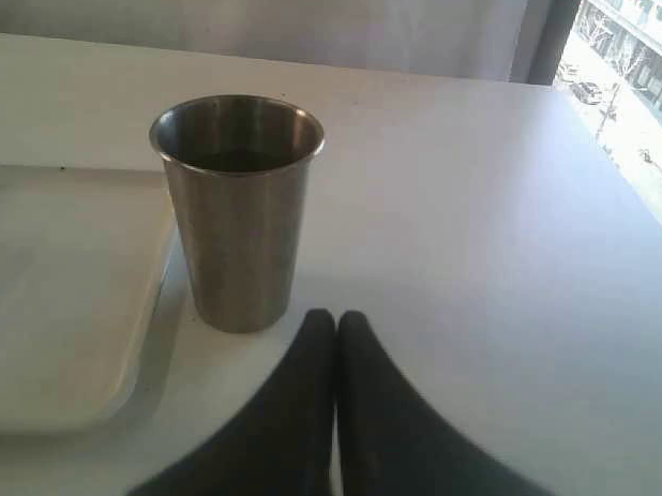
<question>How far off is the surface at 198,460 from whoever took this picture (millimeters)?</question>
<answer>65 millimeters.</answer>
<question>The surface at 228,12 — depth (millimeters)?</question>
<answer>708 millimeters.</answer>
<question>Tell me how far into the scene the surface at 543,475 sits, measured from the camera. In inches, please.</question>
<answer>10.9 inches.</answer>
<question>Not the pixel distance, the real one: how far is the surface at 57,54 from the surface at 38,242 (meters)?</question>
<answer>0.393 meters.</answer>
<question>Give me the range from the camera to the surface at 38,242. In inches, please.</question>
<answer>15.1 inches.</answer>
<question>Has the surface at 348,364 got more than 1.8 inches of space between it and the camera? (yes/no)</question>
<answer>Yes.</answer>
